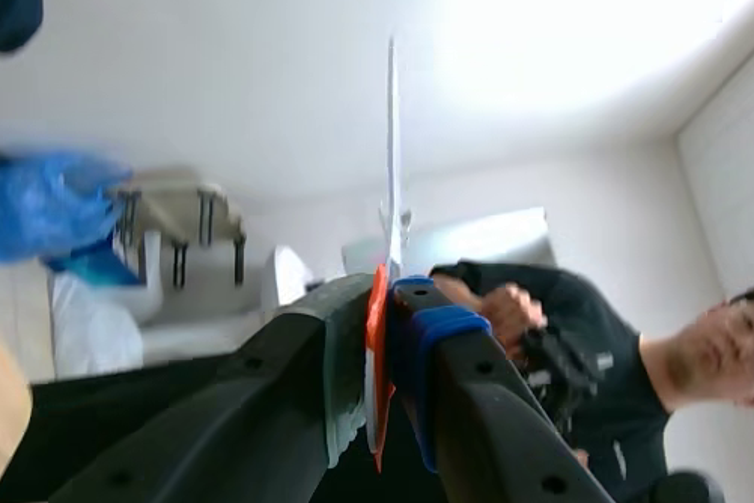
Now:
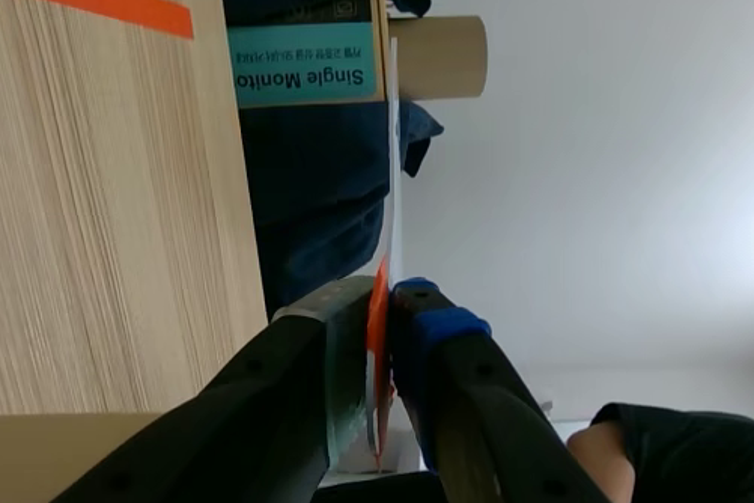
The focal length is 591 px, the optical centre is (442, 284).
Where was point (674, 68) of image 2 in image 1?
out of view
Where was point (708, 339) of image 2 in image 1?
[550, 127]
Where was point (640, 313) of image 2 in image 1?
[477, 106]
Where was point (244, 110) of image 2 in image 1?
out of view
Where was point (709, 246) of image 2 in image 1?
[529, 17]
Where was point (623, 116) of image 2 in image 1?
out of view
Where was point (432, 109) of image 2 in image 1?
out of view
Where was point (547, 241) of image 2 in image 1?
[356, 30]
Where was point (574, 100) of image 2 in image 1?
out of view
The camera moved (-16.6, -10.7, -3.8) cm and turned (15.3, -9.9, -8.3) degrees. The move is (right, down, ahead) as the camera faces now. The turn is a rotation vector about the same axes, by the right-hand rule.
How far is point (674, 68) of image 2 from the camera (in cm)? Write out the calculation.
Match in image 1: out of view, so can't triangulate
Estimated depth ≈ 106.7 cm
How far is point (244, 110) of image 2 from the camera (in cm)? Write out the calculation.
Match in image 1: out of view, so can't triangulate
Estimated depth ≈ 49.4 cm
